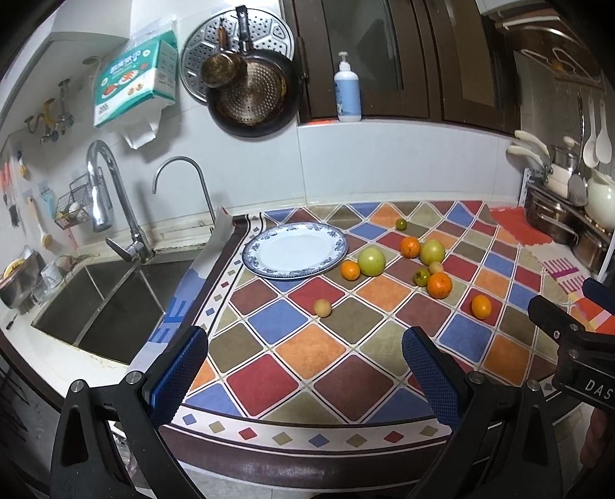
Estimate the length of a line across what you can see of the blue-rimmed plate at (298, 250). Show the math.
True size ≈ 21.5 cm
Edges: (243, 259), (347, 242)
Size in the image = √((347 - 243)² + (259 - 242)²) = 105 px
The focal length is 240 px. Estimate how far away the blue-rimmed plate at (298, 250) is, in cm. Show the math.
Distance = focal length · true size / size in the image = 240 · 21.5 / 105 = 49.1 cm
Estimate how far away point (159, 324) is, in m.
0.378
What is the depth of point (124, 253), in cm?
50.6
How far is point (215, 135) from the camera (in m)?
0.500
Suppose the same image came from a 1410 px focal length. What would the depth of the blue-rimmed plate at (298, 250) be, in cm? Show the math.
Distance = focal length · true size / size in the image = 1410 · 21.5 / 105 = 288.7 cm
